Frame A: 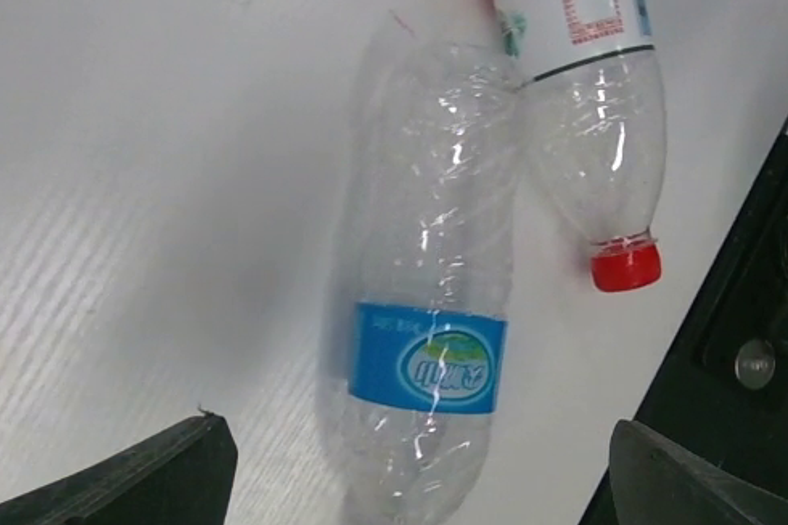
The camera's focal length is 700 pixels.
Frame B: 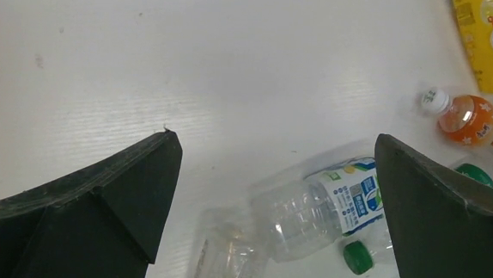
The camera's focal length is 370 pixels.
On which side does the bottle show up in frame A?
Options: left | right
right
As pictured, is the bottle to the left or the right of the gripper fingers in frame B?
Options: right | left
right
